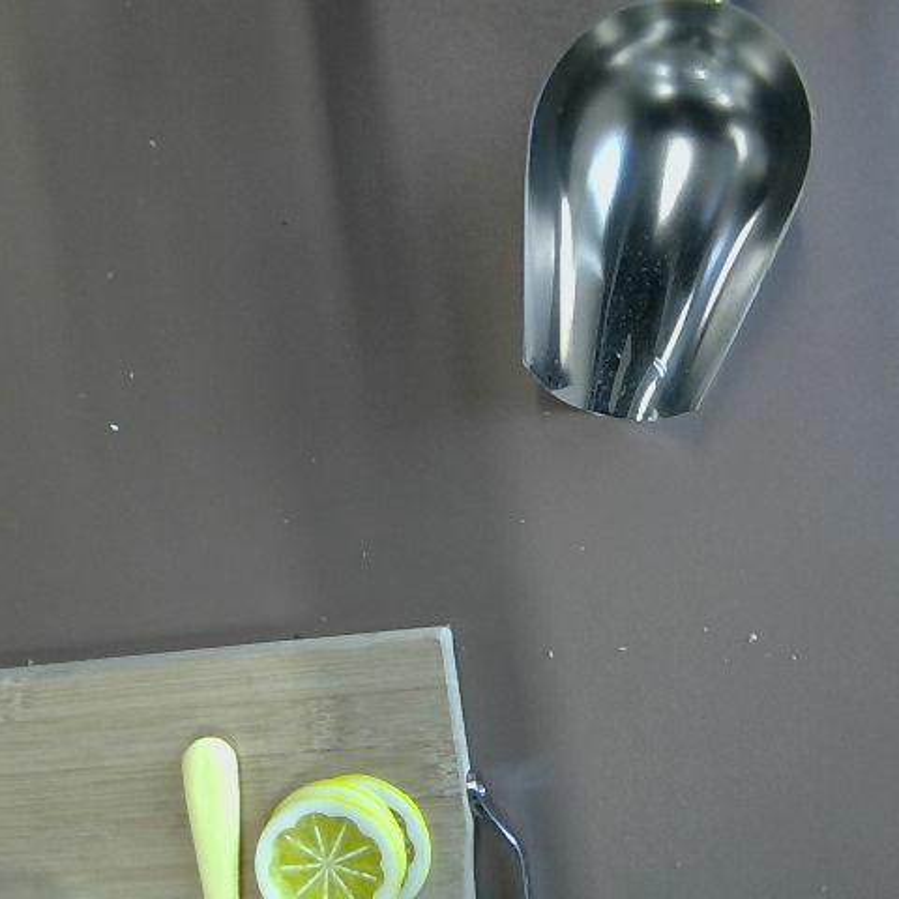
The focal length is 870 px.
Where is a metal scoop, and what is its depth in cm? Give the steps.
Position in the image: (671, 120)
Edge pixels: (526, 190), (786, 227)
Apparent size = sqrt((786 - 526)^2 + (227 - 190)^2) = 263 px
Actual size: about 9.2 cm
Depth = focal length * actual size / apparent size = 870 * 9.2 / 263 = 30.4 cm
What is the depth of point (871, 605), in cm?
33.6
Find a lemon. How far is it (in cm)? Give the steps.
Position in the image: (330, 843)
Edge pixels: (259, 840), (403, 840)
Apparent size = 403 - 259 = 144 px
Actual size: about 5.7 cm
Depth = focal length * actual size / apparent size = 870 * 5.7 / 144 = 34.4 cm
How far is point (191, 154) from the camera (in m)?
0.356
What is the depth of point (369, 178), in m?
0.349
